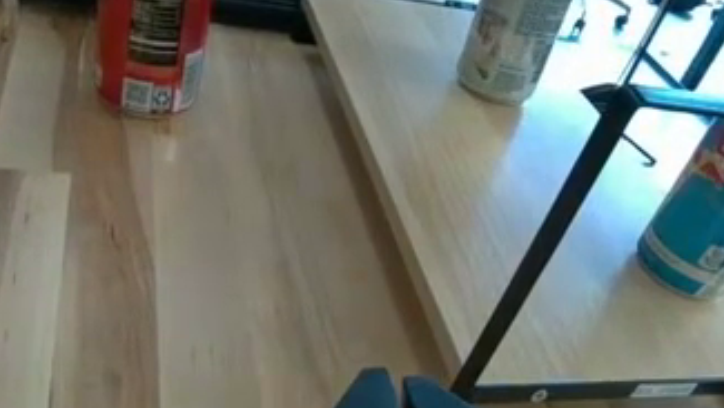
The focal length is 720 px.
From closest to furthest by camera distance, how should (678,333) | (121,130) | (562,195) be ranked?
(562,195), (678,333), (121,130)

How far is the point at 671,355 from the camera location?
0.34 m

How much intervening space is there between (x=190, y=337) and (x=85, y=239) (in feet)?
0.27

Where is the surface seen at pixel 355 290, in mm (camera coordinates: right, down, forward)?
(-4, 47, 382)

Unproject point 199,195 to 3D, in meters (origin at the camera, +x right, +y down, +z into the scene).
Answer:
(-0.093, -0.004, 0.414)

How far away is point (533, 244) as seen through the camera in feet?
0.81

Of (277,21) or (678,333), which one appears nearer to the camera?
(678,333)

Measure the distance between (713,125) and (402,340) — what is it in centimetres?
18.2

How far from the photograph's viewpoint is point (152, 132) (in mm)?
451

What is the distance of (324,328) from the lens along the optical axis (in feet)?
1.16

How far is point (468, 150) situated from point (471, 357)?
0.19 meters

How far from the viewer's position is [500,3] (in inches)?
18.33

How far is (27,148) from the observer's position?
406 millimetres

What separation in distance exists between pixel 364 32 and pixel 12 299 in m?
0.33

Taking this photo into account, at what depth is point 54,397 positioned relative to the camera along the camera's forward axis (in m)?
0.28

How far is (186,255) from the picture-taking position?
370 mm

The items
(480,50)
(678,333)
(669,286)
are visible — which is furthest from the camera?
(480,50)

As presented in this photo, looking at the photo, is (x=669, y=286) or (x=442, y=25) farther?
(x=442, y=25)

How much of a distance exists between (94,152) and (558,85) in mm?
337

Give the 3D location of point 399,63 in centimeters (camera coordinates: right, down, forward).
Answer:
(2.6, -9.7, 52.0)

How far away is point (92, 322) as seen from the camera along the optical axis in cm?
31.8

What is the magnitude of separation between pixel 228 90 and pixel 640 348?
32.6 cm

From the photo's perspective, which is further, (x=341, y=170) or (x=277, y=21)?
(x=277, y=21)
